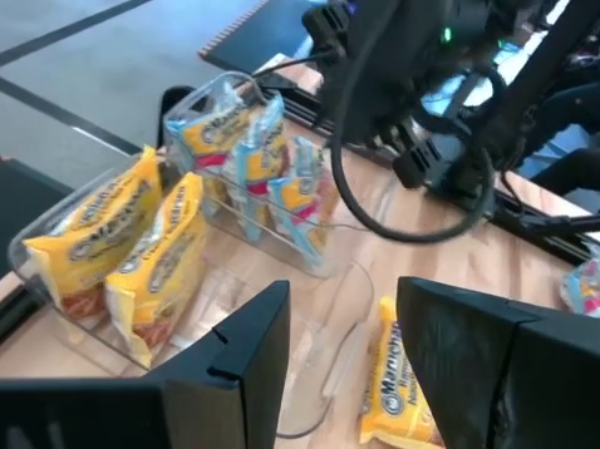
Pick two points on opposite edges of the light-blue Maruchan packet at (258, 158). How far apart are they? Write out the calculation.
Real size ≈ 15.4 cm
Opposite edges: (238, 217), (280, 98)
Size in the image = √((280 - 238)² + (217 - 98)²) = 126 px
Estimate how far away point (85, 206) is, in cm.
31.8
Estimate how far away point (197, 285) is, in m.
0.433
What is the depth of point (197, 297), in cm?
42.3
